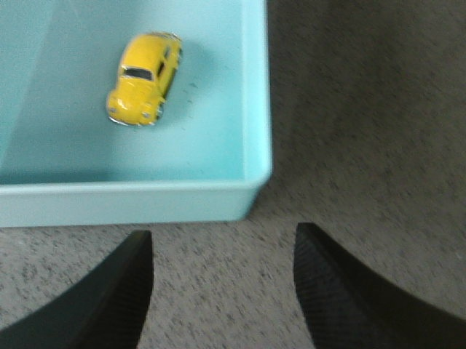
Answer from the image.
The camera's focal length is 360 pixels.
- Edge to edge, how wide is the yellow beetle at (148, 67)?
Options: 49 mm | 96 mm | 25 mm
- 49 mm
